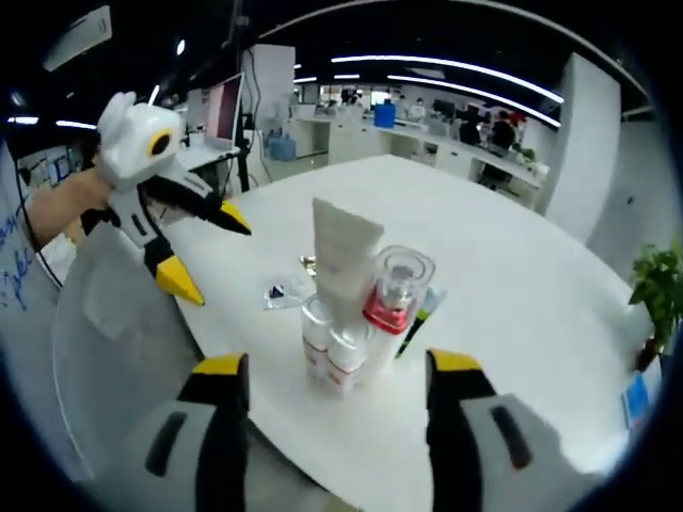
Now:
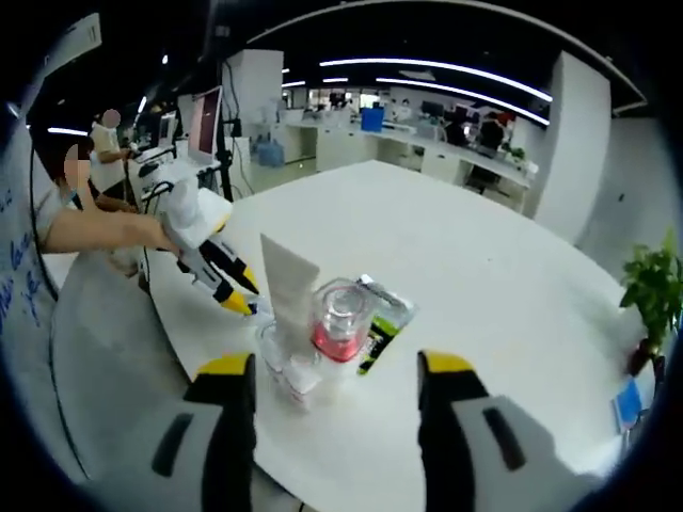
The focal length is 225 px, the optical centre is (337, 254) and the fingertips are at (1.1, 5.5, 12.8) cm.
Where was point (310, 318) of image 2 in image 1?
[364, 286]
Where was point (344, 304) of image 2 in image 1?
[401, 271]
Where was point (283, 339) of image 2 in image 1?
[329, 313]
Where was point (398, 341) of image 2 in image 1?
[426, 327]
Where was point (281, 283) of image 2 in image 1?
[332, 249]
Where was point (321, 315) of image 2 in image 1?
[380, 280]
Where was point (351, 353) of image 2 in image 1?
[404, 325]
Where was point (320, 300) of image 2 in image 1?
[381, 264]
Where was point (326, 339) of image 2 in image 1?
[381, 308]
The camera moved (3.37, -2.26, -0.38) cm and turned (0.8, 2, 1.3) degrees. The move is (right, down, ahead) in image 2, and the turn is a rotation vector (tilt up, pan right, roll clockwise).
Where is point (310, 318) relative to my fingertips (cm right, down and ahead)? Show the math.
Match in image 1: (364, 286)
Lens distortion: small
Corrected for the turn = (364, 286) rotated by (-0.8, -2, -1.3) degrees = (357, 289)
Disparity in x = 357 - 310 = 47 px
Pixels from centre = 357 - 337 = 20 px
Depth = (focal length * move right - pixels from centre * move ahead) / disparity = (225 * 3.37 - 20 * (-0.38)) / 47 = (758.25 - (-7.6)) / 47 = 765.85 / 47 = 16.3 cm
Right of the camera ≈ -2.0 cm
Down from the camera ≈ 4.8 cm
From the fingertips = (right, down, depth) - fingertips = (-2.0, 4.8, 16.3) - (1.1, 5.5, 12.8) = (-3.1, -0.7, 3.5) cm
Between the fingers? no
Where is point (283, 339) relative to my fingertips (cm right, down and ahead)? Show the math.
Match in image 1: (329, 313)
Lens distortion: too large to triangulate
Depth ≈ 16.7 cm
Right of the camera ≈ -4.3 cm
Down from the camera ≈ 6.8 cm
From the fingertips = (right, down, depth) - fingertips = (-4.3, 6.8, 16.7) - (1.1, 5.5, 12.8) = (-5.4, 1.3, 3.9) cm
Between the fingers? no
